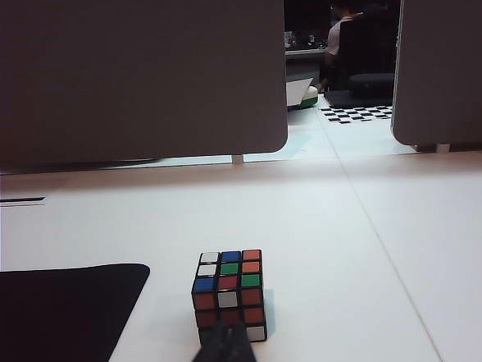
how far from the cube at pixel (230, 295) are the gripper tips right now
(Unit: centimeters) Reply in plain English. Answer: The cube at pixel (230, 295) sits 21.2 cm from the gripper's fingertips.
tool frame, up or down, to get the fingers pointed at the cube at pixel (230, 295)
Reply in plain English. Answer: To aim directly at the cube at pixel (230, 295), the end effector must shift, in its own frame, down.
